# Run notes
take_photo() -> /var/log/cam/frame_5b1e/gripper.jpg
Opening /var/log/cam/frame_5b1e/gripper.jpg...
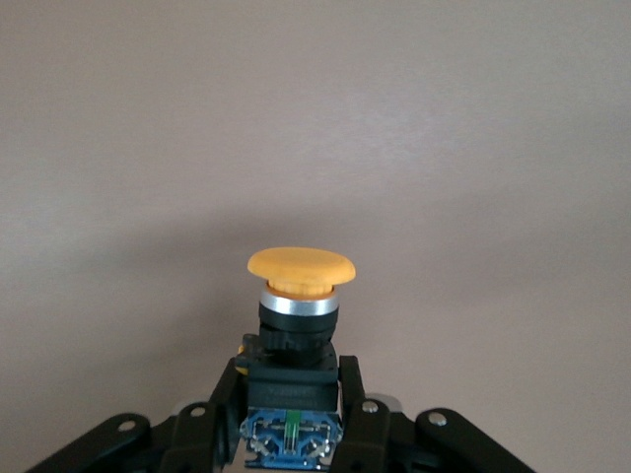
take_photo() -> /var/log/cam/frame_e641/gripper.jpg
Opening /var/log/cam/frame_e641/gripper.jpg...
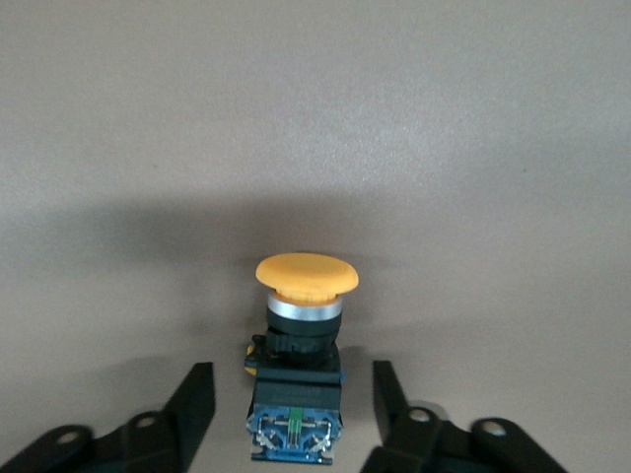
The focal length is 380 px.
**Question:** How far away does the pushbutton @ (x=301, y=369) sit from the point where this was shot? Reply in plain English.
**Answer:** The distance between the camera and the pushbutton @ (x=301, y=369) comes out to 14.2 cm.

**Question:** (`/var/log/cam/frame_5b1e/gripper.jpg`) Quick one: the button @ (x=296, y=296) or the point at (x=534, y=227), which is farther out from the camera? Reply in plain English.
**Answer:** Of the point at (x=534, y=227) and the button @ (x=296, y=296), the more distant from the viewpoint is the point at (x=534, y=227).

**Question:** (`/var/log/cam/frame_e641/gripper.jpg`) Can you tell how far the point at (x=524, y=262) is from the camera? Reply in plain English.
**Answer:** Looking through the camera, the point at (x=524, y=262) is about 16.8 cm away.

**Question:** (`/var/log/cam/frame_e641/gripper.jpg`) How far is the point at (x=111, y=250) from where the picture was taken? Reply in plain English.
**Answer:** The camera depth at the point at (x=111, y=250) is 15.9 cm.

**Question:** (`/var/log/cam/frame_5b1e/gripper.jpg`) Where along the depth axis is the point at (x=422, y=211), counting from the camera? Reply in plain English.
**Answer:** The point at (x=422, y=211) has a depth from the camera of 28.3 cm.

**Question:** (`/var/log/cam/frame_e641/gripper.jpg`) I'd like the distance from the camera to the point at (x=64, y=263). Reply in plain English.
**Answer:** From the lens, the point at (x=64, y=263) is about 15.9 cm away.

